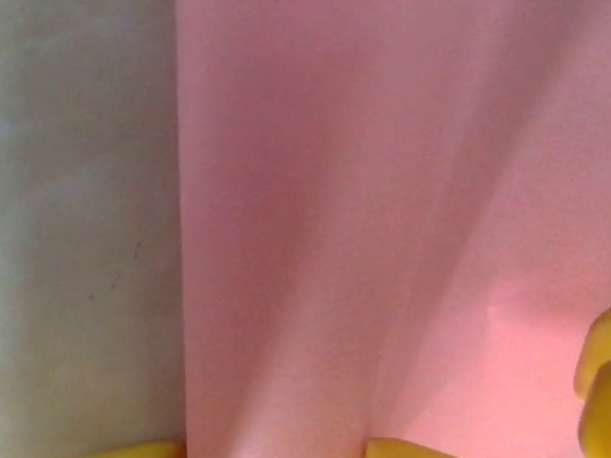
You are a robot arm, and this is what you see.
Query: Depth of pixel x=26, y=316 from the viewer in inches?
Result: 2.8
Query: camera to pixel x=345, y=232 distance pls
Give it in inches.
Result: 3.3
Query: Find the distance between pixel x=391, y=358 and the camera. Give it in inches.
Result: 3.8
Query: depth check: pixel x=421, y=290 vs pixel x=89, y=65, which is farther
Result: pixel x=421, y=290
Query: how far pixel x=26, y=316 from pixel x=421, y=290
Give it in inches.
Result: 2.2
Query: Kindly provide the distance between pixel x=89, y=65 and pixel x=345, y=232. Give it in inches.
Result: 1.5
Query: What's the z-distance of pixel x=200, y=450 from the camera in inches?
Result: 3.4
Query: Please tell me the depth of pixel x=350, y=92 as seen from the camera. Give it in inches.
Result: 3.1
